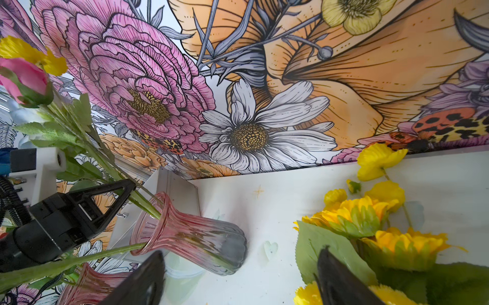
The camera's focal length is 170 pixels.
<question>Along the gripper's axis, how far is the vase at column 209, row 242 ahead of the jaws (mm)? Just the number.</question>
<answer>165</answer>
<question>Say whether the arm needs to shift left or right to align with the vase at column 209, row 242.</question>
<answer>left</answer>
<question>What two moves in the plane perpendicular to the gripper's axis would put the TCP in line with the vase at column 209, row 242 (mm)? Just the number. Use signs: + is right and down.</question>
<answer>(-60, 191)</answer>
